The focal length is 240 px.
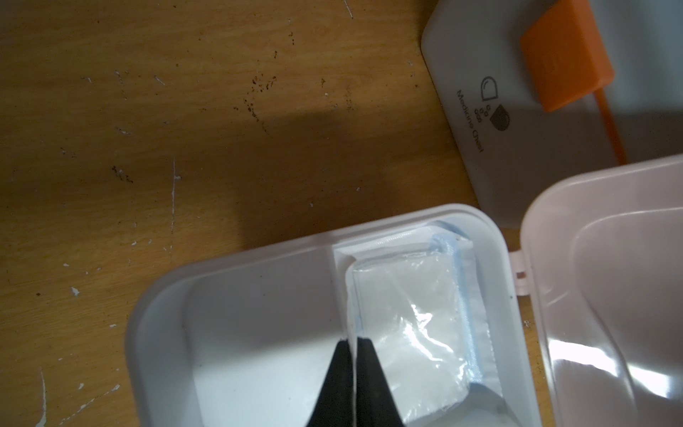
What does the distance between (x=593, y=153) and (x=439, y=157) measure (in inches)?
4.85

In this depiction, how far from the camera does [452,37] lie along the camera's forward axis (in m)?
0.200

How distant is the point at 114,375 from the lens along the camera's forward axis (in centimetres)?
19.4

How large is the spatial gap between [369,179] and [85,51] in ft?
0.837

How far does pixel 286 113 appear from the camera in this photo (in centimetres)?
22.1

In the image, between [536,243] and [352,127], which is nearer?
[536,243]

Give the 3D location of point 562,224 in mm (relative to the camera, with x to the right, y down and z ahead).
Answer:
(99, 3, 112)

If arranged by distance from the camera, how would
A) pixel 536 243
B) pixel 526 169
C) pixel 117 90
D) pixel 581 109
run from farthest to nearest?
1. pixel 117 90
2. pixel 526 169
3. pixel 581 109
4. pixel 536 243

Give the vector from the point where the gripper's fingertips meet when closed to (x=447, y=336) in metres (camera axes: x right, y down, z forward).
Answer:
(0.050, 0.007, 0.028)

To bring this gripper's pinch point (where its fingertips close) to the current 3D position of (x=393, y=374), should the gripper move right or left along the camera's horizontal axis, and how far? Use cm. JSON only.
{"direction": "right", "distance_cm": 2.2}

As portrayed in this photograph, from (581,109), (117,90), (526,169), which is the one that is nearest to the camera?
(581,109)

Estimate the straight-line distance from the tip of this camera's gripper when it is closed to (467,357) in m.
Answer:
0.068

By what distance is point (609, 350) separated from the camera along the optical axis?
114 millimetres

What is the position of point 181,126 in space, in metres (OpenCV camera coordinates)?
(-0.145, -0.073, 0.206)

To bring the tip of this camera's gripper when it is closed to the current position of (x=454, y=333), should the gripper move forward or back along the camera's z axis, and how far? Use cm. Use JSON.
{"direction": "forward", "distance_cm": 2.7}

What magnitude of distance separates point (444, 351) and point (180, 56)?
0.289 metres

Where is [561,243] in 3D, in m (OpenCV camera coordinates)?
(0.100, 0.012, 0.113)

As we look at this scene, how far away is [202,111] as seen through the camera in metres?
0.209

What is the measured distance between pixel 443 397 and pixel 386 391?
7.7 centimetres

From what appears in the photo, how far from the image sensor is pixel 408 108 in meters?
0.240

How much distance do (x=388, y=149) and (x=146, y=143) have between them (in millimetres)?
213

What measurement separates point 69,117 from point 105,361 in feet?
0.613

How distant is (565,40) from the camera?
0.398 ft

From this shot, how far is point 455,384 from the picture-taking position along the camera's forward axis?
4.82 inches

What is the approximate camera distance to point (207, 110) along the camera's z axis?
0.688 feet

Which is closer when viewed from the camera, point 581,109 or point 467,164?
point 581,109

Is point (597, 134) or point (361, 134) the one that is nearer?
point (597, 134)
